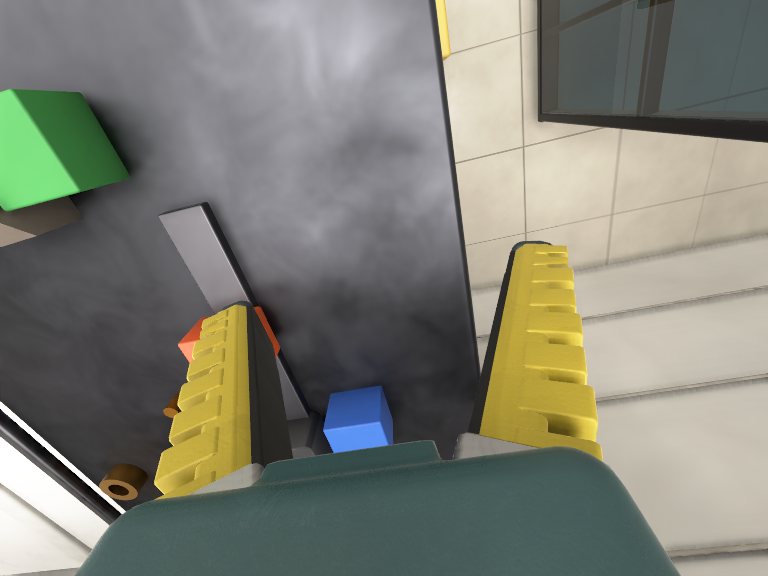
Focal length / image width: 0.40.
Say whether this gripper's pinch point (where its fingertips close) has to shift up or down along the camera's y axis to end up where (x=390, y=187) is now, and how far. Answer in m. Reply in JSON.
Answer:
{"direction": "up", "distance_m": 0.085}

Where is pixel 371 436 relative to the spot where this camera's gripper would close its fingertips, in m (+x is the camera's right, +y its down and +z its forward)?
(-0.012, 0.144, 0.189)

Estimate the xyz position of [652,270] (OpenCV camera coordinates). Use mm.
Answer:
(956, -62, 1158)

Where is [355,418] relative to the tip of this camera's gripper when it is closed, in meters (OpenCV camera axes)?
(-0.028, 0.127, 0.189)

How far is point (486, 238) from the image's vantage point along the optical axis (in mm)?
1213

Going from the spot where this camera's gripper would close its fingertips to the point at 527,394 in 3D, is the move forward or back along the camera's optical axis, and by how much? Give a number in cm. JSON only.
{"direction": "back", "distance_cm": 7.6}

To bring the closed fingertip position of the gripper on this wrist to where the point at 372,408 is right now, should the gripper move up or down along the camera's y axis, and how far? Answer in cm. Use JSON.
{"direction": "down", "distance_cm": 11.9}

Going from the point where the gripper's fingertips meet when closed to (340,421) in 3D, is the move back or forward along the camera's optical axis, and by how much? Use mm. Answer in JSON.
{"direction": "forward", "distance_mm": 190}

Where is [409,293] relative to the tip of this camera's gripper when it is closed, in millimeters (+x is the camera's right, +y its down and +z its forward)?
(25, -1, 165)

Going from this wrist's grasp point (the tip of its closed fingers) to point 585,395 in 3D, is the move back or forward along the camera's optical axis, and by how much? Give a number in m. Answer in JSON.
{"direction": "back", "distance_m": 0.079}

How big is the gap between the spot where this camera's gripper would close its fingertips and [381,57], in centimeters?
17.7

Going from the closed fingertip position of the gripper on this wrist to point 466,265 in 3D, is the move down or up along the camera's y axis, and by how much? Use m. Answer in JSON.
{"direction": "up", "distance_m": 0.026}

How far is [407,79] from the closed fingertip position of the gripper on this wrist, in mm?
171

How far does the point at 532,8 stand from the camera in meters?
0.890

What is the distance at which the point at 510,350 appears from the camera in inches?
3.03

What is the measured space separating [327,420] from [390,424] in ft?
0.246

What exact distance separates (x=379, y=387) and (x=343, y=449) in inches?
2.85

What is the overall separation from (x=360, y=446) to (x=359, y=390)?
0.056 metres

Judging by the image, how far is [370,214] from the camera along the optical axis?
26.9cm

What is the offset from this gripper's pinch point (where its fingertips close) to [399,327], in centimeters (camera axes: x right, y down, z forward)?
(1.6, 3.4, 18.4)
